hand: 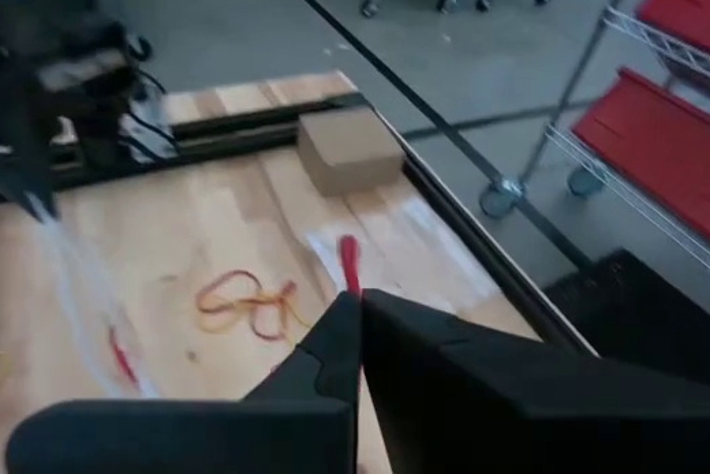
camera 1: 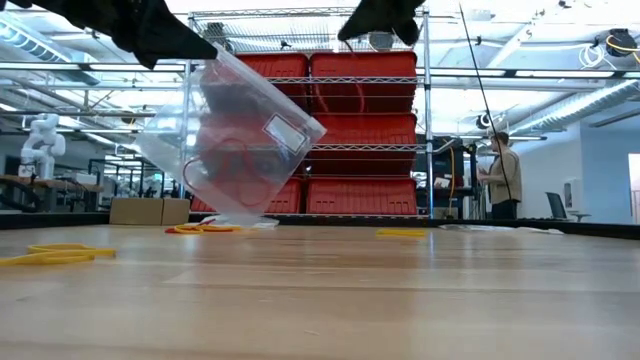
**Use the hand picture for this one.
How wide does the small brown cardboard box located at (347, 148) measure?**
5.0 in

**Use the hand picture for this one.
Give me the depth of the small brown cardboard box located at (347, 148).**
21.5 in

